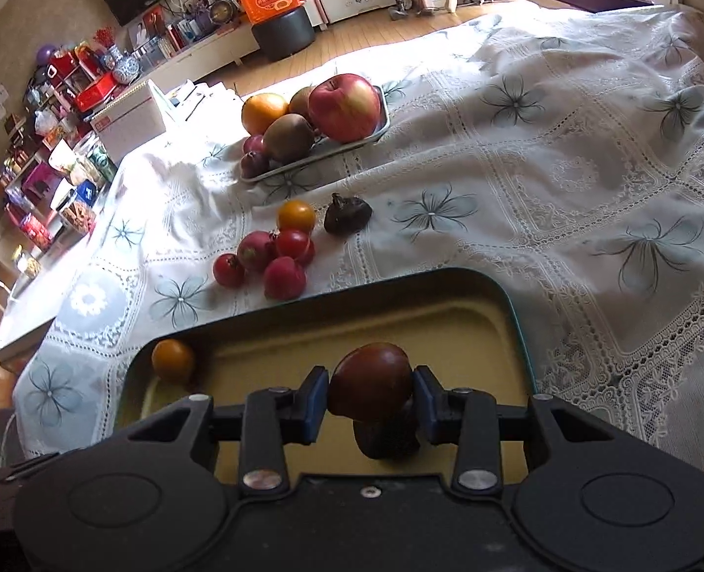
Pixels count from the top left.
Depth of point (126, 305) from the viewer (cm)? 36.9 centimeters
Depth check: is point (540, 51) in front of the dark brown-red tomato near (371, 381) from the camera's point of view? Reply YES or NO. NO
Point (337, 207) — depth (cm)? 32.7 centimeters
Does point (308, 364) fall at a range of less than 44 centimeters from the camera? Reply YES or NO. YES
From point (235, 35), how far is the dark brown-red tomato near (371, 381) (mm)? 2964 millimeters
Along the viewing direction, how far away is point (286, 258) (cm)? 30.8 centimeters
